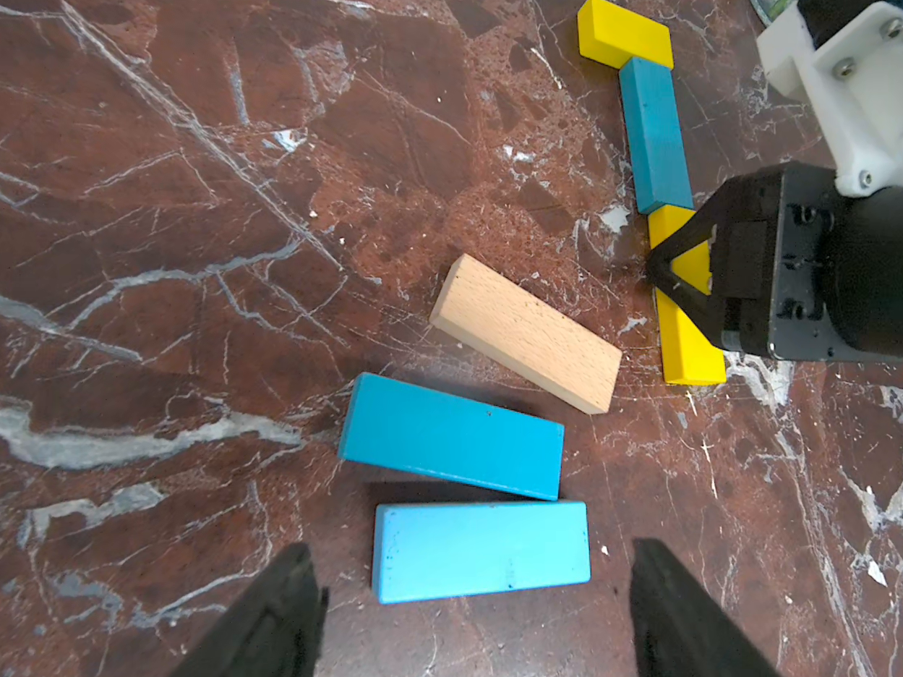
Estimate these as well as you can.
am I lined up on the pale blue block at (x=449, y=550) to within 5 cm
True or false?
false

am I lined up on the darker blue block at (x=646, y=80) to within 5 cm
True or false?
false

Is the short yellow block at (x=617, y=35) rightward of where the gripper currently is? True or false?
true

